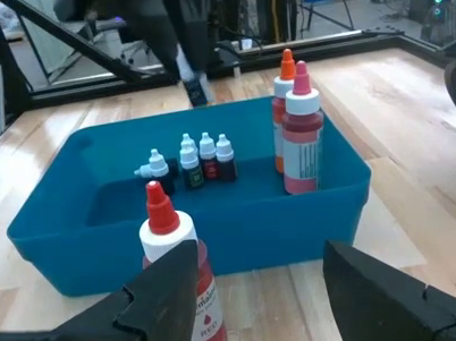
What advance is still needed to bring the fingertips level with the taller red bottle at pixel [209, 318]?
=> roughly 7.2 centimetres
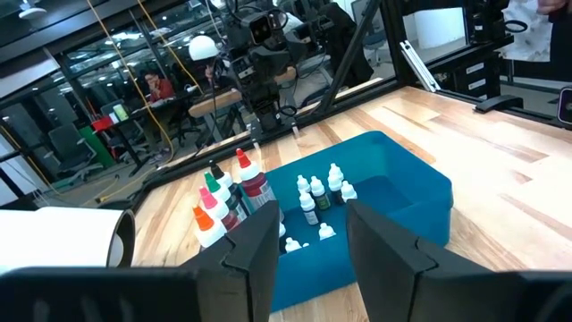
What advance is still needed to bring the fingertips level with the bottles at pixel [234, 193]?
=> roughly 24.2 centimetres
